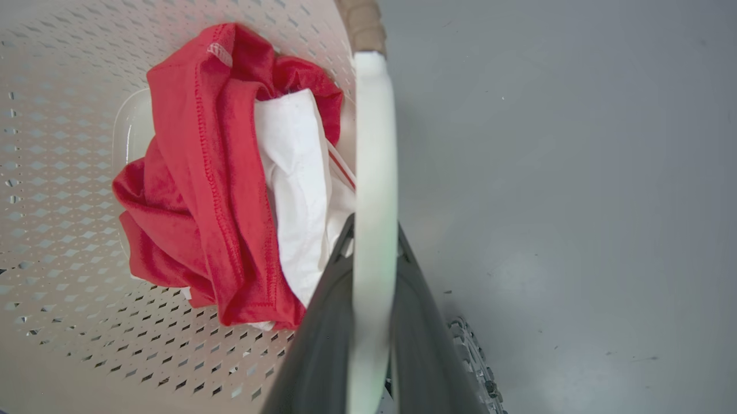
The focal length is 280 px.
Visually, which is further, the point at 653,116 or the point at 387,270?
the point at 653,116

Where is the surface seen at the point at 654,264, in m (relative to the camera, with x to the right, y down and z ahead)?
(0.220, 0.047, 0.207)

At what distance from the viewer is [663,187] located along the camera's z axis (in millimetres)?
205

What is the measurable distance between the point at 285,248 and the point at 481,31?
0.230 meters

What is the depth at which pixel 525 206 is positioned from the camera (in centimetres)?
22.9

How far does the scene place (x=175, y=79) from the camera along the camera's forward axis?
0.181m

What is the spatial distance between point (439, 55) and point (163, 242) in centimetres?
26.2

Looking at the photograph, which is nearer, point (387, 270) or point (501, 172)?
point (387, 270)

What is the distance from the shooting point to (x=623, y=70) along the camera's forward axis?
20.6 centimetres

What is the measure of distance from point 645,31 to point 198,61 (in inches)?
12.63

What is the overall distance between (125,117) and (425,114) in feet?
1.001

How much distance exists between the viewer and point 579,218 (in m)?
0.219

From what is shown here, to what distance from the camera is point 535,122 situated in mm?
224

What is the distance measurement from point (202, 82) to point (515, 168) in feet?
0.762

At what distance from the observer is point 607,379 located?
21.9 centimetres

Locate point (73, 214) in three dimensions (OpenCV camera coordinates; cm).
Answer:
(-27.8, 1.0, 25.9)

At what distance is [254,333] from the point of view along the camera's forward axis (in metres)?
0.218

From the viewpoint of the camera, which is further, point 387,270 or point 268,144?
point 268,144

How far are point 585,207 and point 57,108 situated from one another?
0.448 meters

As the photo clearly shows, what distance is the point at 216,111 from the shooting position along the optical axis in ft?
0.589

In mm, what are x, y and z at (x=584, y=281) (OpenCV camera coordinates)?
(173, 62, 220)
